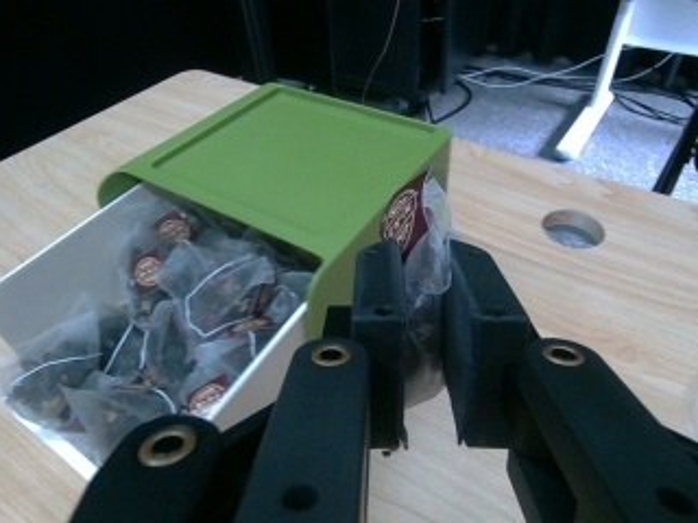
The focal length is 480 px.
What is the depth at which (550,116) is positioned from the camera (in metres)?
1.660

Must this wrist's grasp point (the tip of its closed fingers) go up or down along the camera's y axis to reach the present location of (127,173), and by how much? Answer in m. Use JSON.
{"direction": "up", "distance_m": 0.052}

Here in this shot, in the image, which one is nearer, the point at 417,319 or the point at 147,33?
the point at 417,319

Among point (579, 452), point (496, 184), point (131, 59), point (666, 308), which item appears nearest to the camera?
point (579, 452)

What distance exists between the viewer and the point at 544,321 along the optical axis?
12.58 inches

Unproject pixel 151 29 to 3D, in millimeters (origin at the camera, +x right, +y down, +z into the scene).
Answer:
(-493, -582, 1205)

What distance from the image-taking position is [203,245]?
0.825ft

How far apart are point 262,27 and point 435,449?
1.462 metres

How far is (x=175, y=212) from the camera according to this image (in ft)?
0.846

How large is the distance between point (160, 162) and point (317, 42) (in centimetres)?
140.0

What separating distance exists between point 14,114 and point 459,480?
3.591 ft

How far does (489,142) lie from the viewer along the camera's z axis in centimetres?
156.9

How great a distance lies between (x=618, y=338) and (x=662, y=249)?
0.346ft

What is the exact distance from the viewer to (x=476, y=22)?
1.789 meters

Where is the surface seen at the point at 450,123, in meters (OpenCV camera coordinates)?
(0.364, -0.496, 1.679)

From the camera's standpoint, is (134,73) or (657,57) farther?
(657,57)

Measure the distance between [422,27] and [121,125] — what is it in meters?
1.211

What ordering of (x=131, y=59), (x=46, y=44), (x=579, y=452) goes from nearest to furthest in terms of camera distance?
(x=579, y=452) < (x=46, y=44) < (x=131, y=59)

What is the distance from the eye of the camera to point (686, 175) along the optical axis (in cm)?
134.8

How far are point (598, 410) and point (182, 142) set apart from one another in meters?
0.261

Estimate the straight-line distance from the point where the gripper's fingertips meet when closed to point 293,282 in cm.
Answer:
13.2

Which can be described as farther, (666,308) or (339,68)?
(339,68)

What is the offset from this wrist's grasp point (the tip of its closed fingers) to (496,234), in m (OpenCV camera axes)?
(0.107, -0.029, 0.274)

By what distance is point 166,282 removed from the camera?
246 millimetres

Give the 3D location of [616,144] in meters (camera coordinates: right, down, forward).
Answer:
(0.869, -0.380, 1.492)

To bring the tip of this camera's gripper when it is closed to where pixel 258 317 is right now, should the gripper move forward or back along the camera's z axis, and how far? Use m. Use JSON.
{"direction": "forward", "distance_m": 0.108}

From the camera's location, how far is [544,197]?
1.363 feet
